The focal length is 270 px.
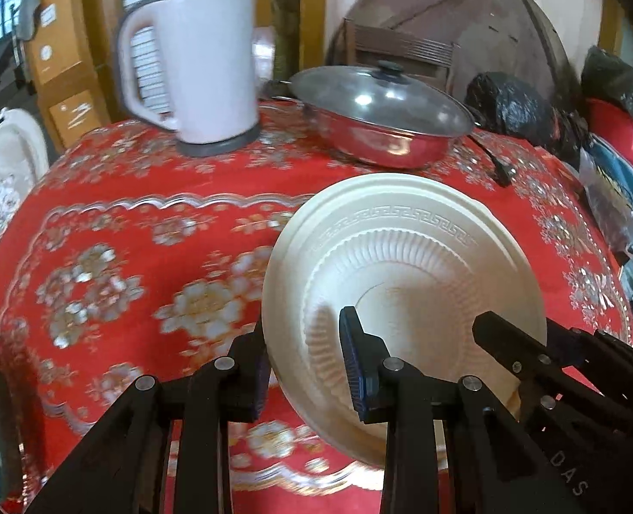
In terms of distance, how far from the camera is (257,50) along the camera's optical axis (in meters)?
0.63

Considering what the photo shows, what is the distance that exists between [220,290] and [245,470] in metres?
0.14

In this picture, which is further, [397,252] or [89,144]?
[89,144]

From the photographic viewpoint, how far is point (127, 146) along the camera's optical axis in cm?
35.6

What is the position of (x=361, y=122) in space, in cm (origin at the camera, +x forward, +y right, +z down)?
(24.6, 4.7, -13.8)

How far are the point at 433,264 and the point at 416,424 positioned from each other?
0.383ft

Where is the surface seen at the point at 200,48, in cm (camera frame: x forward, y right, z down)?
(21.2, -13.0, -23.8)

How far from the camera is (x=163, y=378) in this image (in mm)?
164

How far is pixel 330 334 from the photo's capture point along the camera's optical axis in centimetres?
13.2

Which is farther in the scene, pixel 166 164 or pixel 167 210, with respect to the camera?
pixel 166 164

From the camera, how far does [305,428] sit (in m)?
0.15

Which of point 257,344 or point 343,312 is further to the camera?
point 343,312

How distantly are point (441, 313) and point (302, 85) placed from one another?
33.8 cm

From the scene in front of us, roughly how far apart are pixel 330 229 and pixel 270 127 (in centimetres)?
32.5

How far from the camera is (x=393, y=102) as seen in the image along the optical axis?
37.1 centimetres

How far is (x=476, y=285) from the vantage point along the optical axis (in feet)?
0.47

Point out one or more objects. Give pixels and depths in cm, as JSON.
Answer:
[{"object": "lidded steel pan", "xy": [379, 116], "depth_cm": 37.8}, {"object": "white electric kettle", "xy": [198, 60], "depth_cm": 22.5}]

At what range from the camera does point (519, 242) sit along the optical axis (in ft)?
0.89
